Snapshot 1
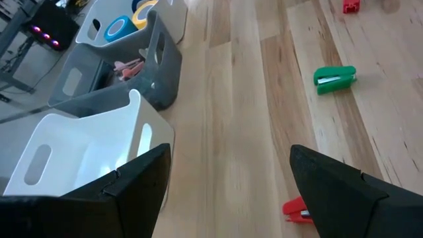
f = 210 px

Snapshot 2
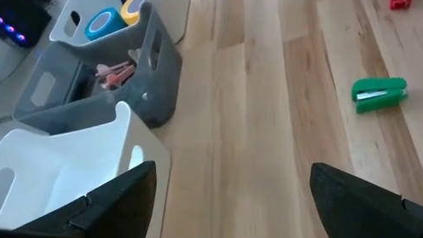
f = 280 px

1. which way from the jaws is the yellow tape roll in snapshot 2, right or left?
left
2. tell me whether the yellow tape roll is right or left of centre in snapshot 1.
left
